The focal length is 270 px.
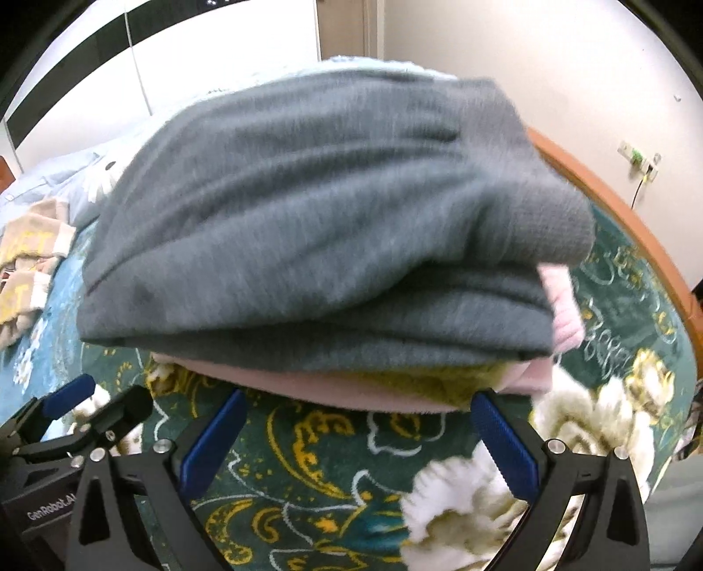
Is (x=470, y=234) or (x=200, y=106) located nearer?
(x=470, y=234)

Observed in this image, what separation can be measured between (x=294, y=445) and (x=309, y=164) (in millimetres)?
161

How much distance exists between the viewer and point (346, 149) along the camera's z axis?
0.089m

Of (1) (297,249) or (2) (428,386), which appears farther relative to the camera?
(2) (428,386)

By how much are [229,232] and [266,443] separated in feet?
0.463

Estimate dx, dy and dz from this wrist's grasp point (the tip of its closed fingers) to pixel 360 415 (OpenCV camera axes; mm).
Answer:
(2, 34, 39)

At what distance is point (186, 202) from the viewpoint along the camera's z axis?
88 mm

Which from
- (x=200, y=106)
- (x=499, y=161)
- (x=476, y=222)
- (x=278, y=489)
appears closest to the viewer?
(x=476, y=222)

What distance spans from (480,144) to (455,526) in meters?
0.217

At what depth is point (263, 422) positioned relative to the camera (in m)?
0.166

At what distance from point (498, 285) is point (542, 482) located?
63mm

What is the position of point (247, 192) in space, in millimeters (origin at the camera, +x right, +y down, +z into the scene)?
(-40, -43, 87)

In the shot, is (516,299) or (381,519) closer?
(516,299)

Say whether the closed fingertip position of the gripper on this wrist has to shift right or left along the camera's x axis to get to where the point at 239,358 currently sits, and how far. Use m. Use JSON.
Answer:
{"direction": "left", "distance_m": 0.049}

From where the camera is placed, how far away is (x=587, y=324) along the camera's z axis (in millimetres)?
186

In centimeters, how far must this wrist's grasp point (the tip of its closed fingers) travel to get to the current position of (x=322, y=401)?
3.5

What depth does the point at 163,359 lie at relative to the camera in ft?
0.608

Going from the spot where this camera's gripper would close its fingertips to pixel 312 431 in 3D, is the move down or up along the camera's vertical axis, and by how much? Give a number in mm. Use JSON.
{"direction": "down", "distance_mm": 45}

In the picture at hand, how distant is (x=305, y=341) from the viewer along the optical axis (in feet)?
0.307

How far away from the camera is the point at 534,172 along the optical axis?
0.262 ft

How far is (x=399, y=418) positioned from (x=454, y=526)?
88mm

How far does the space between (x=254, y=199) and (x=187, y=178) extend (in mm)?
49

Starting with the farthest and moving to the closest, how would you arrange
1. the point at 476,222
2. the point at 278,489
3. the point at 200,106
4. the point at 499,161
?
the point at 278,489 → the point at 200,106 → the point at 499,161 → the point at 476,222

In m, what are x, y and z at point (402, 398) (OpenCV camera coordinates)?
(0.025, 0.048, 0.137)

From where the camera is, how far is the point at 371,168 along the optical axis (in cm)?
9.0

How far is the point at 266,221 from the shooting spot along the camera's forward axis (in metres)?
0.076

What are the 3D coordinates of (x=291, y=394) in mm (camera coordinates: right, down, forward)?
(-38, 52, 153)
